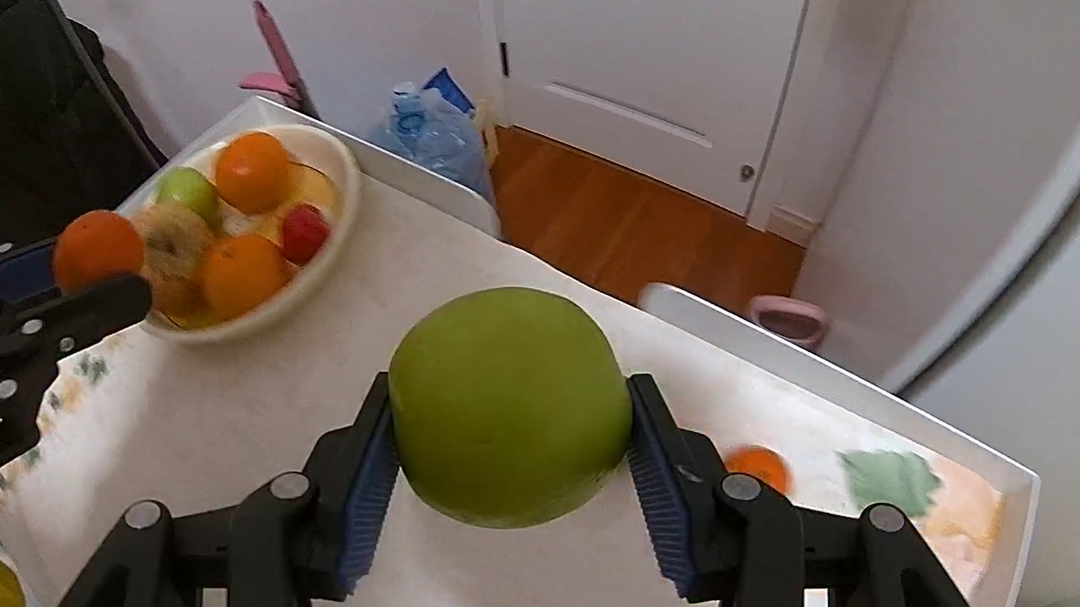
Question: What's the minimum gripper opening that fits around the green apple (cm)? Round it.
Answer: 5cm

